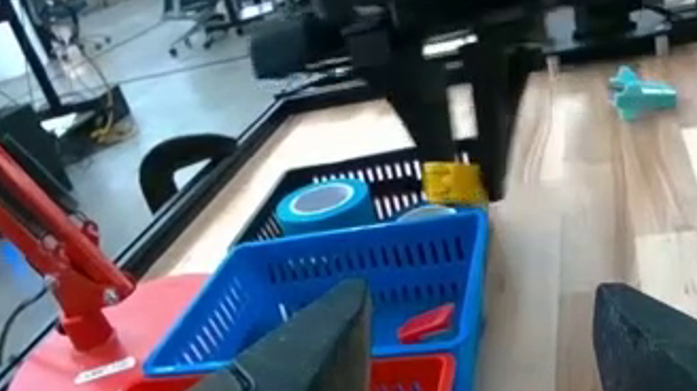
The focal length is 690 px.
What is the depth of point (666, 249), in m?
0.404
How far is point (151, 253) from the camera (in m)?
0.568
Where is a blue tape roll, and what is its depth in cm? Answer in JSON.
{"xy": [319, 200], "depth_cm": 45.3}
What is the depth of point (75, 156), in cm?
407.9
